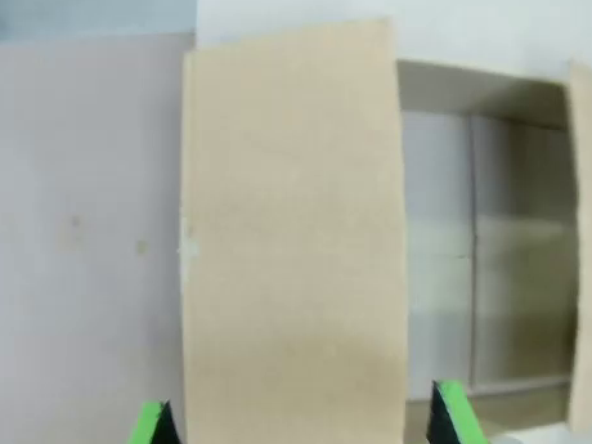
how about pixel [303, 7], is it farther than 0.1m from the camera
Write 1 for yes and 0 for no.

1

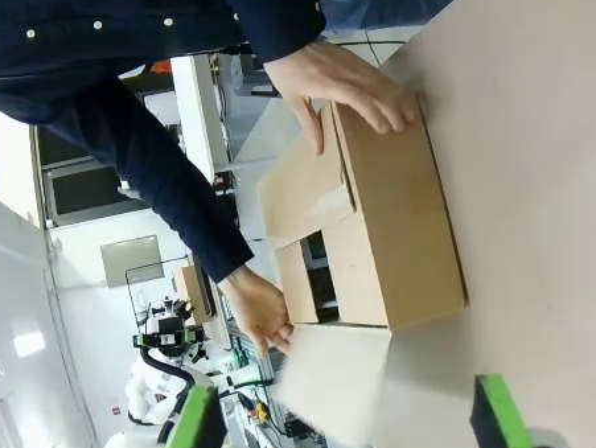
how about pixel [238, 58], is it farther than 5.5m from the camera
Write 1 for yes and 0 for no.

0

